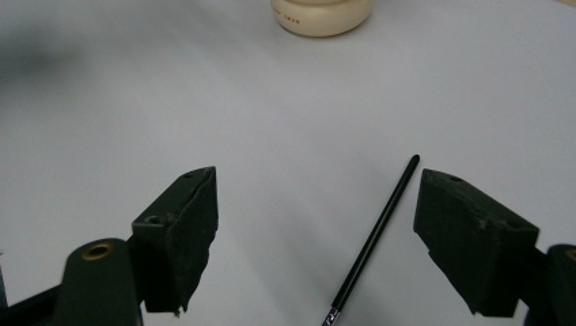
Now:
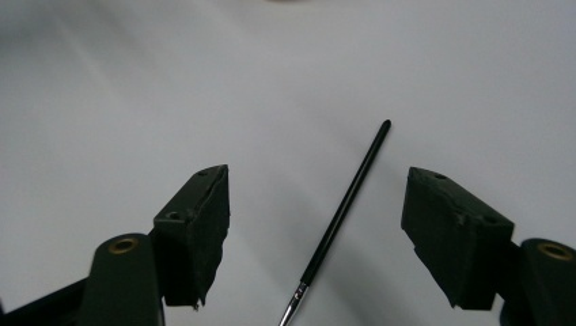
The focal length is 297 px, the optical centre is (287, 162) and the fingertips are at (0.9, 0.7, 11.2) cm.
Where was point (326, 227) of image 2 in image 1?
[356, 257]
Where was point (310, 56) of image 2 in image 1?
[341, 91]
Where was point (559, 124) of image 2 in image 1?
out of view
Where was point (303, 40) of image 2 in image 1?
[334, 76]
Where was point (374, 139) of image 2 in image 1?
[403, 172]
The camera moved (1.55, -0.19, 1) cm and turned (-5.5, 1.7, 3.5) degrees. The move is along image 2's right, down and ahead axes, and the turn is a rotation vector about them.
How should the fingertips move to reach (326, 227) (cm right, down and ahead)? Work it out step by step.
Same point in image 1: (356, 257)
Lens distortion: small
Without the rotation = (356, 257) rotated by (5.5, -1.7, -3.5) degrees = (350, 222)
Disparity in x = 350 - 326 = 24 px
Pixels from centre = 350 - 287 = 63 px
Depth = (focal length * move right - pixels from centre * move ahead) / disparity = (297 * 1.55 - 63 * 1) / 24 = (460.35 - 63) / 24 = 397.35 / 24 = 16.6 cm
Right of the camera = (x - centre x) * depth / focal length = (326 - 287) * 16.6 / 297 = 2.2 cm
Down from the camera = (y - centre y) * depth / focal length = (227 - 162) * 16.6 / 297 = 3.6 cm
Offset = (right, down, depth) - fingertips = (2.2, 3.6, 16.6) - (0.9, 0.7, 11.2) = (1.3, 2.9, 5.4) cm
Between the fingers? no
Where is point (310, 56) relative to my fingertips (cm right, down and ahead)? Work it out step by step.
Same point in image 1: (341, 91)
Lens distortion: small
Without the rotation = (341, 91) rotated by (5.5, -1.7, -3.5) degrees = (328, 57)
Disparity in x = 328 - 310 = 18 px
Pixels from centre = 328 - 287 = 41 px
Depth = (focal length * move right - pixels from centre * move ahead) / disparity = (297 * 1.55 - 41 * 1) / 18 = (460.35 - 41) / 18 = 419.35 / 18 = 23.3 cm
Right of the camera = (x - centre x) * depth / focal length = (310 - 287) * 23.3 / 297 = 1.8 cm
Down from the camera = (y - centre y) * depth / focal length = (56 - 162) * 23.3 / 297 = -8.3 cm
Offset = (right, down, depth) - fingertips = (1.8, -8.3, 23.3) - (0.9, 0.7, 11.2) = (0.9, -9.0, 12.1) cm
Between the fingers? no
